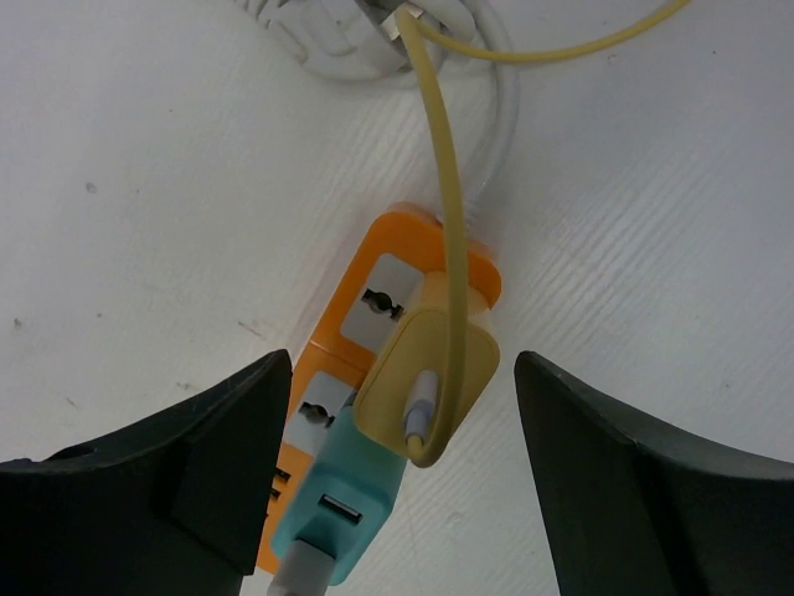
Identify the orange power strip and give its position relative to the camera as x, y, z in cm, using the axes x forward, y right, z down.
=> (15.2, 0.0, -2.3)
